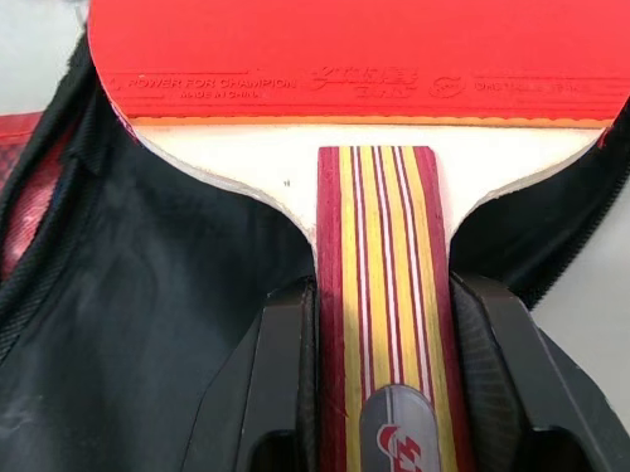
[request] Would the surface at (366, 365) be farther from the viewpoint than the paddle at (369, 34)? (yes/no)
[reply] No
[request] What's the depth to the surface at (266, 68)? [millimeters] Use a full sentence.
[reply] The surface at (266, 68) is at a depth of 120 millimeters.
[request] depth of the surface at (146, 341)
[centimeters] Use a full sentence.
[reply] The surface at (146, 341) is at a depth of 13.9 centimeters.
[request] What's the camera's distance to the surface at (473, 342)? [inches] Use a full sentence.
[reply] In this image, the depth of the surface at (473, 342) is roughly 2.9 inches.
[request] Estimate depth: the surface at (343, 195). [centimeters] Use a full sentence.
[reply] Measured from the camera, the surface at (343, 195) is 9.8 centimeters away.
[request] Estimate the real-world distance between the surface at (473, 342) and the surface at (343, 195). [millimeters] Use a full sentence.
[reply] The vector from the surface at (473, 342) to the surface at (343, 195) has a length of 39 millimeters.
